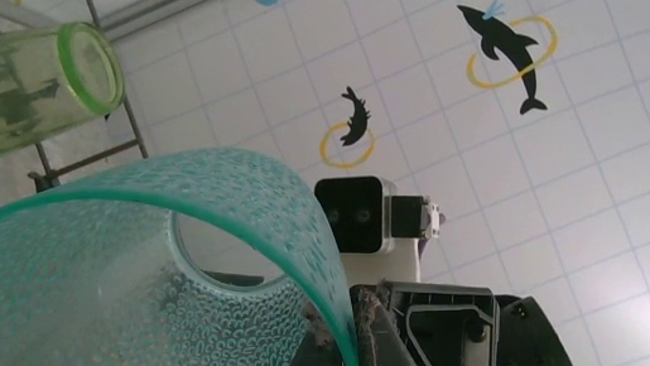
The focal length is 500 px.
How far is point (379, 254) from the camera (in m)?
0.26
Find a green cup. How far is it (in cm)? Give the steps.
Position in the image: (28, 91)
Endpoints: (9, 32), (35, 143)
Span in the image = sqrt((35 - 9)**2 + (143 - 32)**2) = 114 px
True span ~ 6.8 cm
Depth = focal length * true span / span in the image = 500 * 6.8 / 114 = 29.8 cm
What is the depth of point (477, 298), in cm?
20.0
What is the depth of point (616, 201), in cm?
69.2
